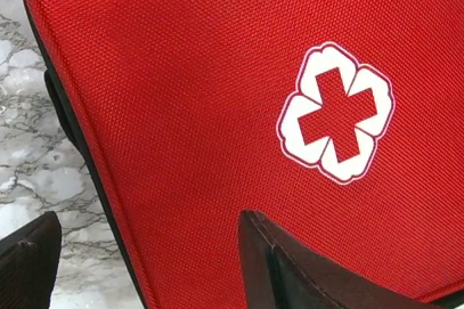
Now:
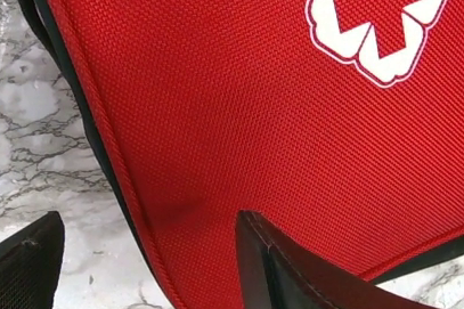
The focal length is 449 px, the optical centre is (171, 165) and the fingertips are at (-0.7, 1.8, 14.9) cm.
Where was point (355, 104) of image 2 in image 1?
[319, 197]
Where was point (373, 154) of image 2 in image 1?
[339, 234]
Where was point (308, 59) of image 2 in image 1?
[280, 165]
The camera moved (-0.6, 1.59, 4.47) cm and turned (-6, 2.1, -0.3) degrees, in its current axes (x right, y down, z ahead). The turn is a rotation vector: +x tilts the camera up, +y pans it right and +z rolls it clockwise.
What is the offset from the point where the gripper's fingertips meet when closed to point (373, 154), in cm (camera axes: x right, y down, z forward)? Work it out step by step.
Match in image 1: (339, 234)
Lens distortion: small
With the camera's turn undone = (339, 234) rotated by (6, -2.1, 0.3) degrees = (319, 187)
Parallax in x = 319 − 373 = -54 px
Pixels from centre = 319 − 171 = 148 px
Depth = (focal length × move right − pixels from centre × move ahead) / parallax = (449 × (-0.6) − 148 × 4.47) / (-54) = (-269.4 − 661.56) / (-54) = -930.96 / (-54) = 17.2 cm
Right of the camera = (x − centre x) × depth / focal length = (373 − 171) × 17.2 / 449 = 7.7 cm
Down from the camera = (y − centre y) × depth / focal length = (154 − 165) × 17.2 / 449 = -0.4 cm
Offset = (right, down, depth) − fingertips = (7.7, -0.4, 17.2) − (-0.7, 1.8, 14.9) = (8.4, -2.2, 2.3) cm
Would the fingertips close on that exact spot? no
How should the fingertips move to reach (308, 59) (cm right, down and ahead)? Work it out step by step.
Match in image 1: (280, 165)
Lens distortion: small
With the camera's turn undone = (280, 165) rotated by (6, -2.1, 0.3) degrees = (263, 119)
Parallax in y = 119 − 59 = 60 px
Pixels from centre = 119 − 165 = -46 px
Depth = (focal length × move down − pixels from centre × move ahead) / parallax = (449 × 1.59 − (-46) × 4.47) / 60 = (713.91 − (-205.62)) / 60 = 919.53 / 60 = 15.3 cm
Right of the camera = (x − centre x) × depth / focal length = (308 − 171) × 15.3 / 449 = 4.7 cm
Down from the camera = (y − centre y) × depth / focal length = (59 − 165) × 15.3 / 449 = -3.6 cm
Offset = (right, down, depth) − fingertips = (4.7, -3.6, 15.3) − (-0.7, 1.8, 14.9) = (5.4, -5.4, 0.4) cm
Would the fingertips close on that exact spot? no
